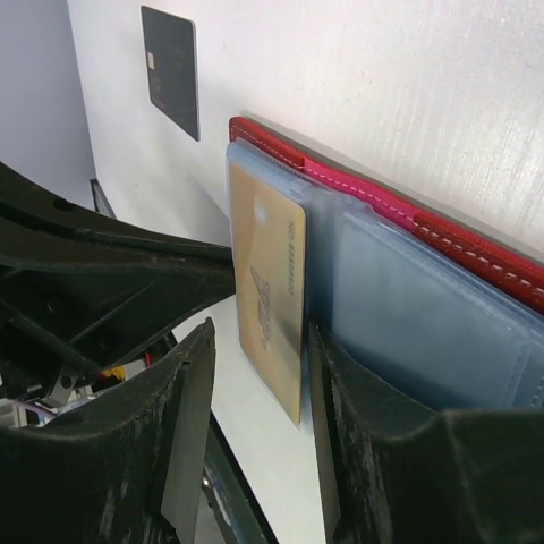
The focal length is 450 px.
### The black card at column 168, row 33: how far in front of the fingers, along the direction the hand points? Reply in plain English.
The gripper's remaining advance to be level with the black card at column 168, row 33 is 0.158 m.

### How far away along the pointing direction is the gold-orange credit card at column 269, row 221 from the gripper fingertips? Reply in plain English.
For the fingertips to be even with the gold-orange credit card at column 269, row 221, the arm must advance 0.023 m.

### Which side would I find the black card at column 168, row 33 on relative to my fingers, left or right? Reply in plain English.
In this image, the black card at column 168, row 33 sits on the gripper's left.

